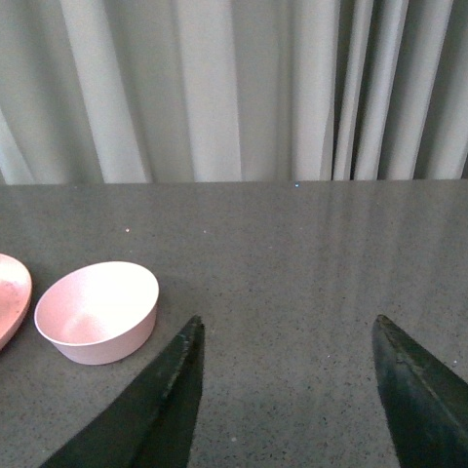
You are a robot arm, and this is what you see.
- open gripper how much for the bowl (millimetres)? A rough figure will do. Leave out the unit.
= 118
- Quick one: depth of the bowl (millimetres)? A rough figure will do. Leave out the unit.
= 428
